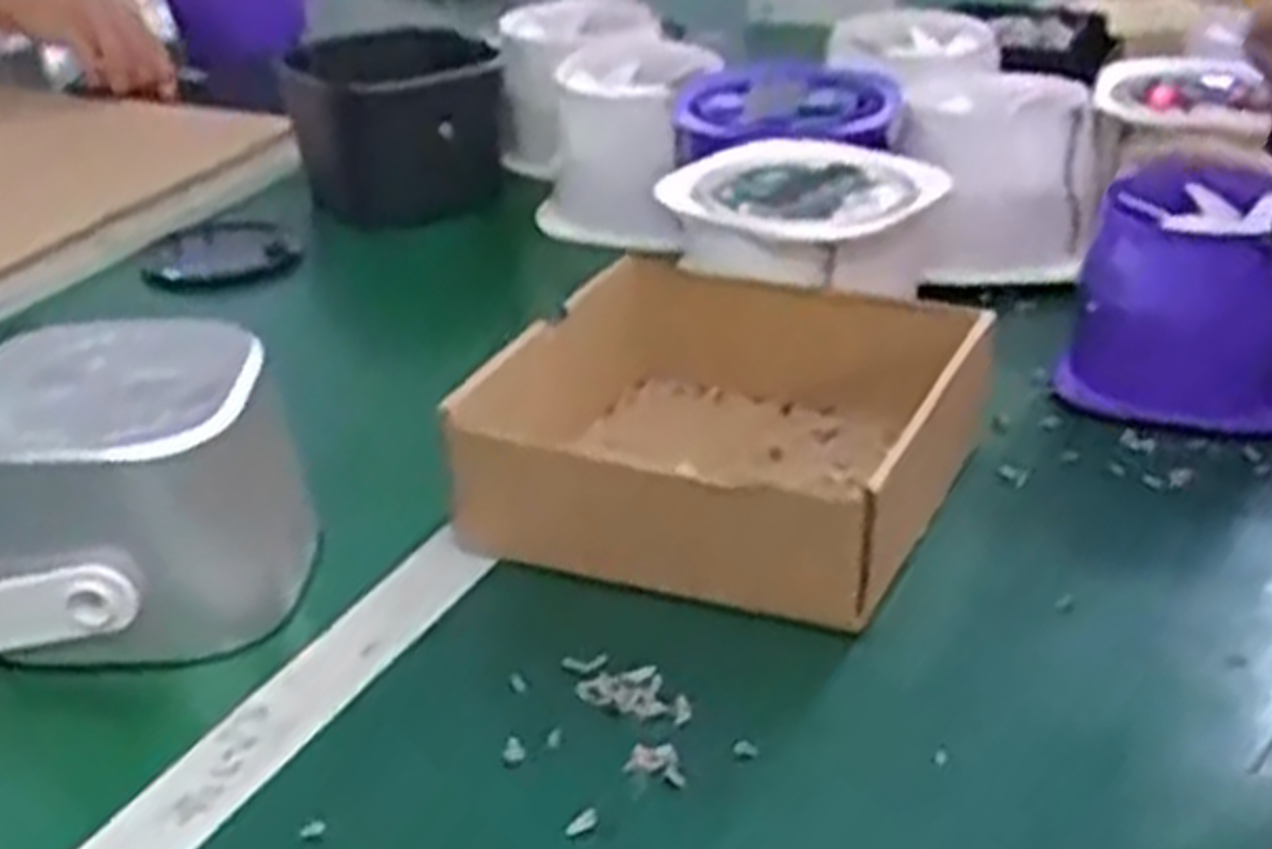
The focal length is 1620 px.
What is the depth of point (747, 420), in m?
0.742
